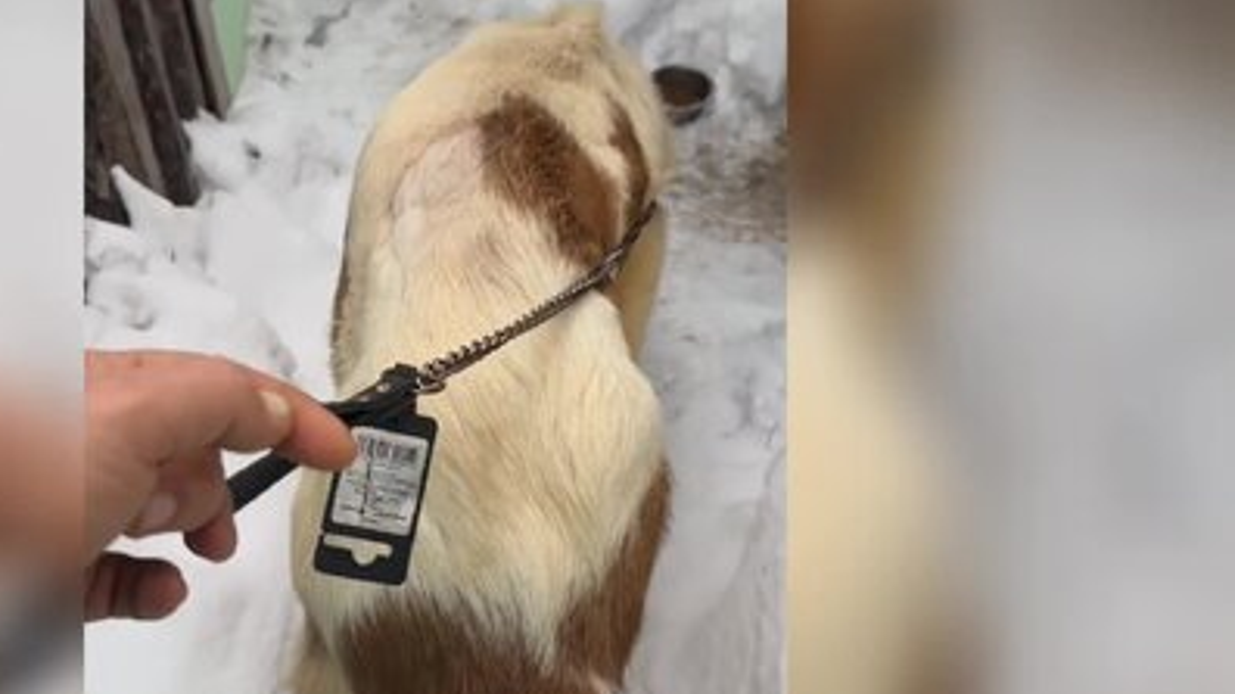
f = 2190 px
Input: I'm curious how wide the black plastic tag located at x=377, y=502 is. Use meters.
Output: 0.049 m.
Input: The black plastic tag located at x=377, y=502 — real length? Use meters.
Output: 0.095 m.
